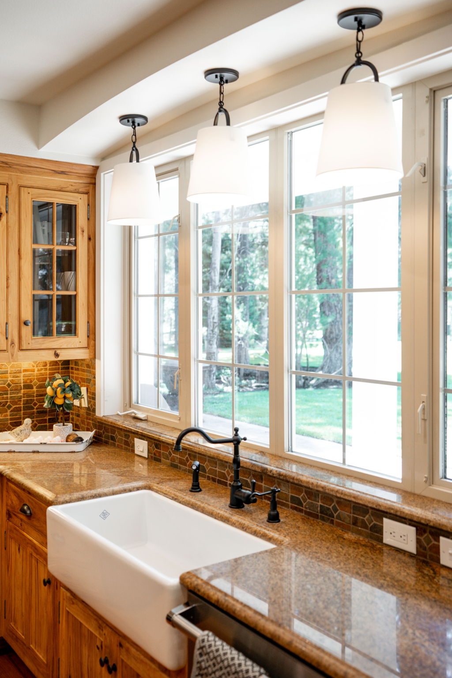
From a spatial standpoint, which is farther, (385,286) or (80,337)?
(80,337)

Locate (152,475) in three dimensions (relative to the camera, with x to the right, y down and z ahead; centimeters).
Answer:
(-33, 61, 267)

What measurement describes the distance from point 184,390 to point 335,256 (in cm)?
116

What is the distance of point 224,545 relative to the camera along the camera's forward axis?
2064mm

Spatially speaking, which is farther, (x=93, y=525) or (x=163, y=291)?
(x=163, y=291)

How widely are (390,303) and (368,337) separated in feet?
0.49

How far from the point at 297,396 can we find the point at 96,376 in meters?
1.48

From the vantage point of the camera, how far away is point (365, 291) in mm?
2088

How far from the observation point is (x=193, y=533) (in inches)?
87.4

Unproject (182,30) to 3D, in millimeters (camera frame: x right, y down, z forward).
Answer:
(-150, -1076, 2062)

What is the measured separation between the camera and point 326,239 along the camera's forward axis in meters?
2.23

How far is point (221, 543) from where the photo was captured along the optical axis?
2084 mm

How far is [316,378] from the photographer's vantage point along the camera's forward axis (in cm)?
229

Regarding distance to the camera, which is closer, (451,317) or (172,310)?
(451,317)

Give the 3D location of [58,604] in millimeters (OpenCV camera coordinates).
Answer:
(-672, 1066, 2375)

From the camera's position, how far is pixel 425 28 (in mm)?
1738

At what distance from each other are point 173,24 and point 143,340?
1723mm

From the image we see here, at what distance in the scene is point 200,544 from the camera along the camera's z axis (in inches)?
86.0

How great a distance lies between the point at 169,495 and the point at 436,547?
109 centimetres

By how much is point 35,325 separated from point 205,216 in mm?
1145

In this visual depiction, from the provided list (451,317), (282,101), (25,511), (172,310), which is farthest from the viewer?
(172,310)

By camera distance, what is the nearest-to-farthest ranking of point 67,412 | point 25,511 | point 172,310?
point 25,511, point 172,310, point 67,412

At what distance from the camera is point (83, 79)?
2.69 meters
